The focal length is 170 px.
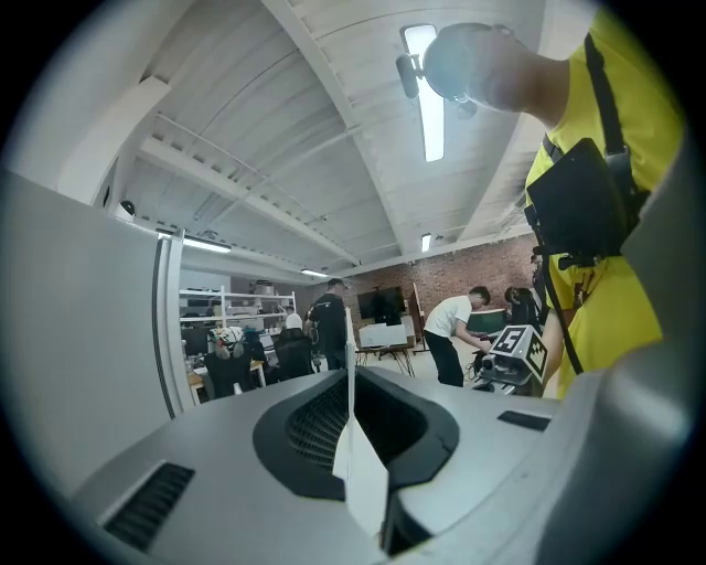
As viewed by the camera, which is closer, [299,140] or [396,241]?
[299,140]

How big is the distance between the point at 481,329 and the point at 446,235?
2993 millimetres

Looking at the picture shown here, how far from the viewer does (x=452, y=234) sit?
4.444 metres

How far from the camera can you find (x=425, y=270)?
4968 millimetres

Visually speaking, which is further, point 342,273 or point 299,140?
point 342,273

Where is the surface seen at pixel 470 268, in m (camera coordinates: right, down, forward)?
(3.586, -0.414, 4.520)

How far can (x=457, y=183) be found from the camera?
7.610 feet

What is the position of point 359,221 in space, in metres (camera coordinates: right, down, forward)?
(0.097, -1.215, 3.199)

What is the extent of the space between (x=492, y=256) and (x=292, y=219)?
5669 millimetres

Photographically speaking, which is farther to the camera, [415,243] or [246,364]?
[415,243]

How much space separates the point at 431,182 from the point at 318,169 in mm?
1765

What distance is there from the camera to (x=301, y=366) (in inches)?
77.80

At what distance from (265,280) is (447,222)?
4717 mm

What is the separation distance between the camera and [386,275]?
531.7 centimetres

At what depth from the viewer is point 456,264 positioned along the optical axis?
15.370ft

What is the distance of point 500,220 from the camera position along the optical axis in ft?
11.993

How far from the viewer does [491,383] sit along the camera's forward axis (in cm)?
19.7

